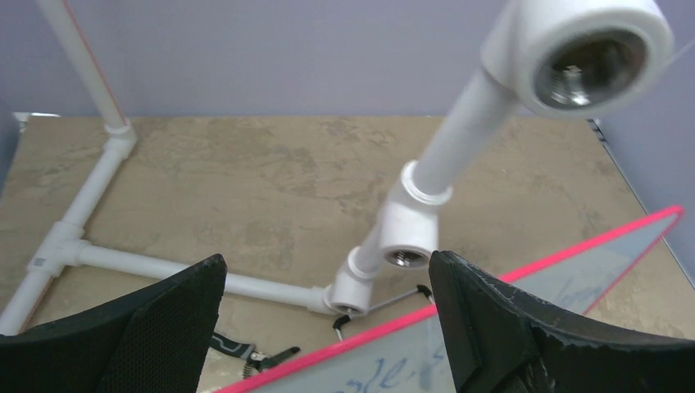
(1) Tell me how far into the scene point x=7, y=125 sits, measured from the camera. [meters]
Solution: About 0.537 meters.
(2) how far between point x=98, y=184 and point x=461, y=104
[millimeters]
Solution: Close to 534 millimeters.
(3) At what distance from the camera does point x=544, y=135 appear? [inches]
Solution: The depth is 30.2 inches.
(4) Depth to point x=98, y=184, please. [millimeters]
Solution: About 498 millimeters.
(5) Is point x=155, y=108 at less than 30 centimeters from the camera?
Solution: no
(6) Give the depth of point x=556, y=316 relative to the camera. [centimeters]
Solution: 8.5 centimeters, roughly.
